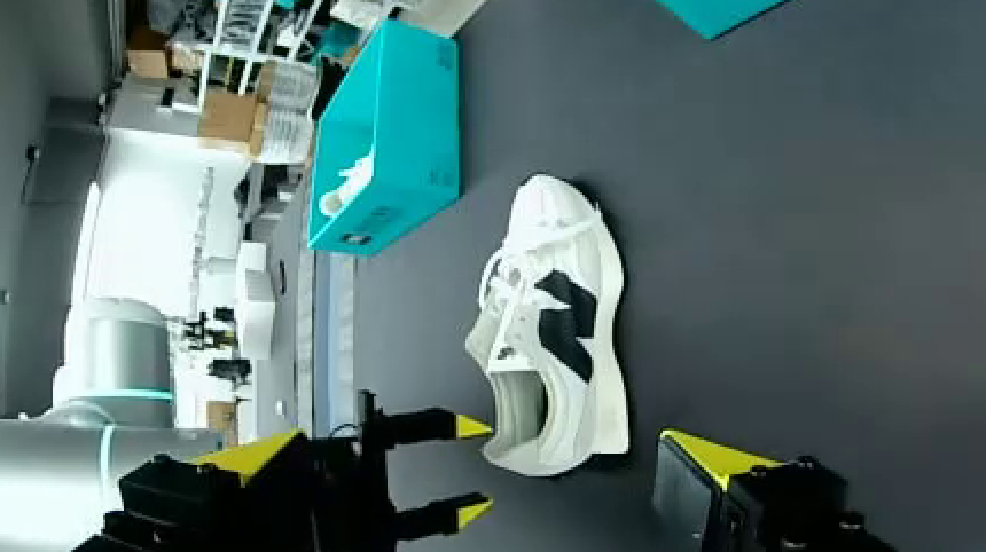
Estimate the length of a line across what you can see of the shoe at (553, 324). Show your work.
True size ≈ 13.0 cm
Edges: (472, 327), (612, 322)
Size in the image = √((612 − 472)² + (327 − 322)²) = 140 px
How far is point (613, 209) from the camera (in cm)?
45.3
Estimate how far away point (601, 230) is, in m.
0.438
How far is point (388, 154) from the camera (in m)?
0.645
